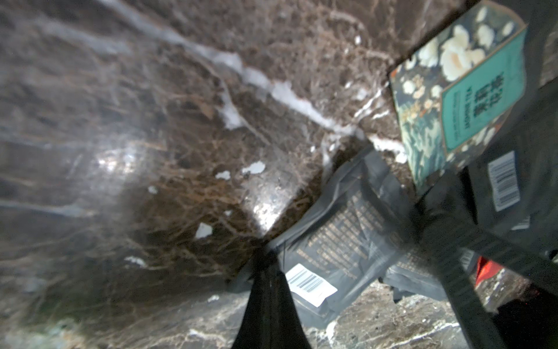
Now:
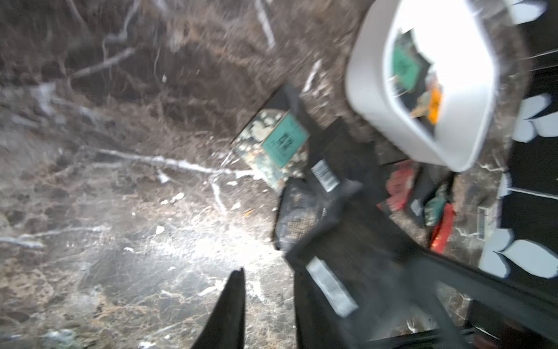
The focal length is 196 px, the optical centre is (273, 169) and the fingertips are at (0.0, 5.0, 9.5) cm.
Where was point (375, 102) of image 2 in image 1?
out of view
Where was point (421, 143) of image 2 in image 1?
out of view
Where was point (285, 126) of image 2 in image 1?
[508, 60]
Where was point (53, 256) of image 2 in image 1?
out of view
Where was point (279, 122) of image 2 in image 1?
[502, 46]
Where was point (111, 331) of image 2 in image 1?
out of view
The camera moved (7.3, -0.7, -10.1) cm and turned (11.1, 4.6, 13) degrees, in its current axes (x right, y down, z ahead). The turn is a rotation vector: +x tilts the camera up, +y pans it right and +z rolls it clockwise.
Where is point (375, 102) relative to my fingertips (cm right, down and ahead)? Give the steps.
In image 1: out of view, so can't triangulate
Depth by eye ~ 21.1 cm
Right of the camera ~ 11.0 cm
Down from the camera ~ -6.7 cm
From the fingertips = (right, down, depth) - fingertips = (11.0, -6.7, 21.1) - (0.0, 5.0, 9.5) = (11.0, -11.7, 11.6) cm
Would closing now pinch that exact spot? no
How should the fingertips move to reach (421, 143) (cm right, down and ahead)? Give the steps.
In image 1: out of view, so can't triangulate
Depth by eye ~ 24.8 cm
Right of the camera ~ 18.8 cm
Down from the camera ~ -3.1 cm
From the fingertips = (right, down, depth) - fingertips = (18.8, -3.1, 24.8) - (0.0, 5.0, 9.5) = (18.8, -8.1, 15.3) cm
Would closing now pinch that exact spot? no
